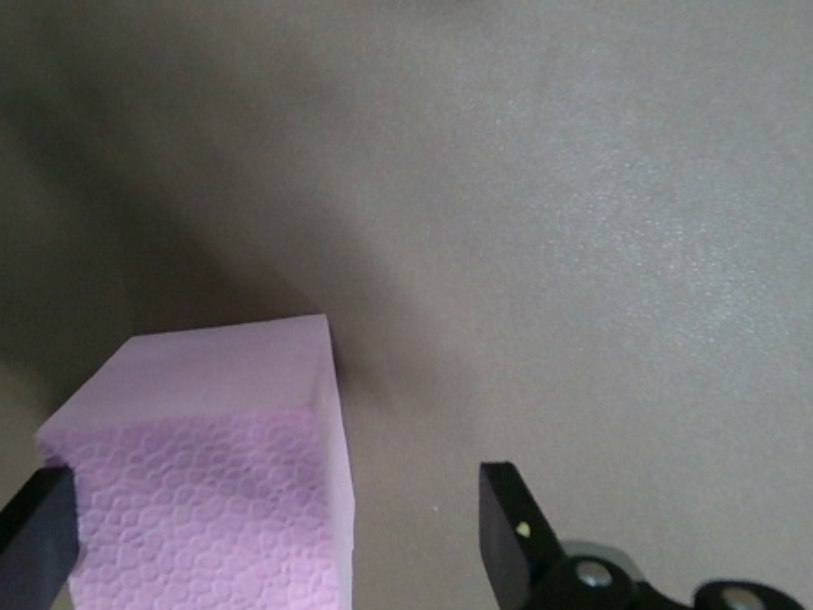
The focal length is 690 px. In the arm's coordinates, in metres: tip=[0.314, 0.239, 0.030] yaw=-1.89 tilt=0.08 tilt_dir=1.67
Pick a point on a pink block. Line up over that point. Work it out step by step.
Pink block: pixel (207, 488)
Going straight down, the gripper lands at: (280, 474)
Gap right in the image ≈ -0.011 m
Gap up in the image ≈ 0.011 m (measured in the arm's xy plane; from this camera angle, the point appears below the landing spot)
Image right, in the arm's axes = (cos(yaw), sin(yaw)) = (cos(-1.89), sin(-1.89)) = (-0.314, -0.949)
Image up, in the arm's axes = (-sin(yaw), cos(yaw)) = (0.949, -0.314)
Move = gap right × image right + gap up × image up = -0.011 × (-0.314, -0.949) + 0.011 × (0.949, -0.314) = (0.014, 0.007) m
Goal = tip + move = (0.314, 0.239) + (0.014, 0.007) = (0.328, 0.246) m
Distance to move = √(0.014² + 0.007²) = 0.016 m
Lined up before the move (within 0.02 m)? 0.016 < 0.02, so yes
